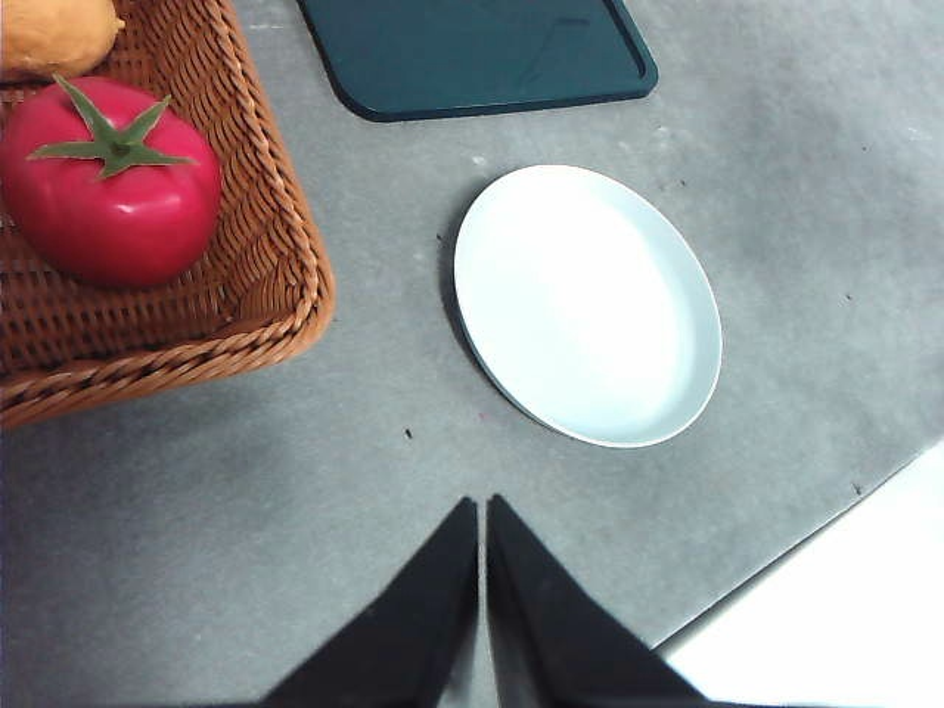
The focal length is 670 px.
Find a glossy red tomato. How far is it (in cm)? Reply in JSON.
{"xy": [133, 227], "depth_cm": 25.1}
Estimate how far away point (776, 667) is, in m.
0.386
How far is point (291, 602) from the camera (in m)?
0.294
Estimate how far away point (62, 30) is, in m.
0.287
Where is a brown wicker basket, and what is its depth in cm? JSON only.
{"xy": [80, 345], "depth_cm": 29.1}
